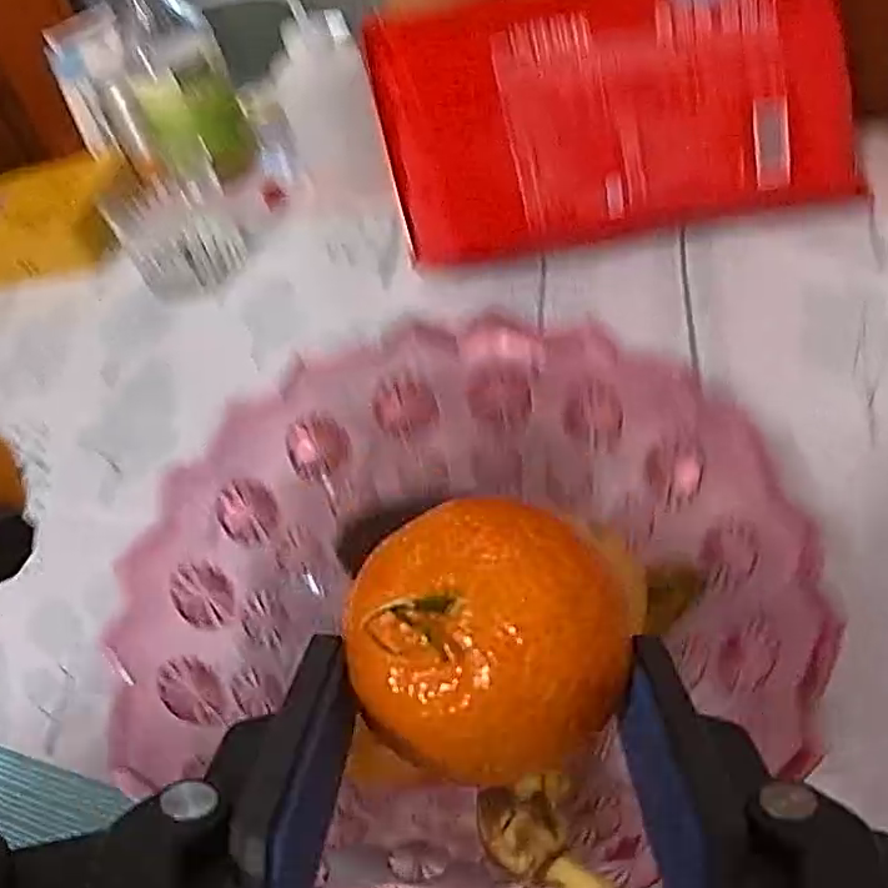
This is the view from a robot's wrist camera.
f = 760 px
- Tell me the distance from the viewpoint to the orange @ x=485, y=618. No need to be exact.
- 10 cm
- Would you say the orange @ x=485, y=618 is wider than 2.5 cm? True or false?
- true
